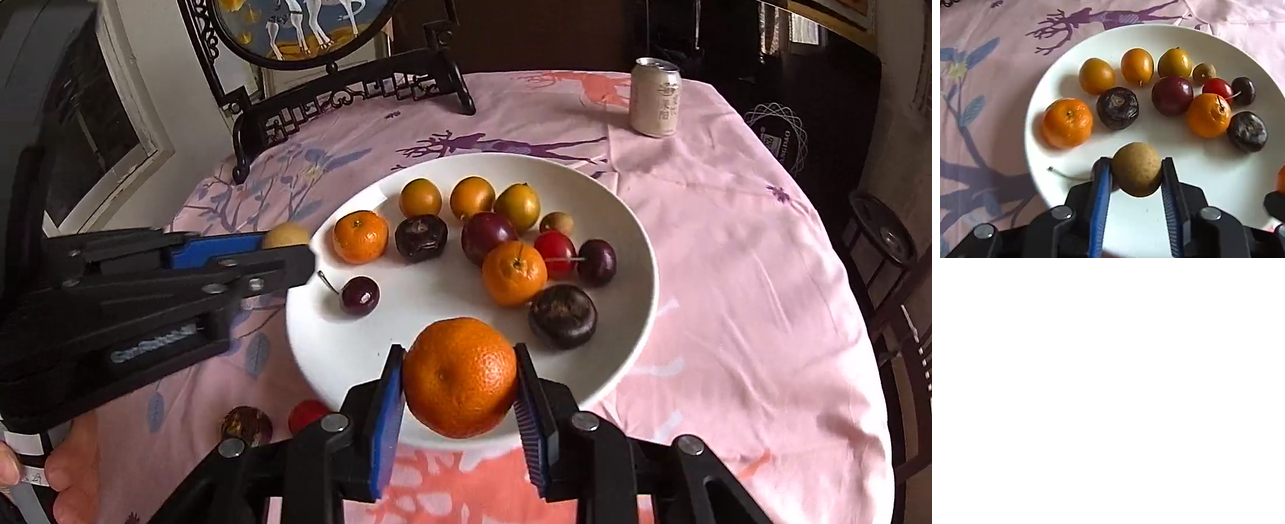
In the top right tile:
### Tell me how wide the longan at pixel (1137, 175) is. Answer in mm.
Around 22 mm across.

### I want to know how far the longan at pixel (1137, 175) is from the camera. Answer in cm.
11.0 cm.

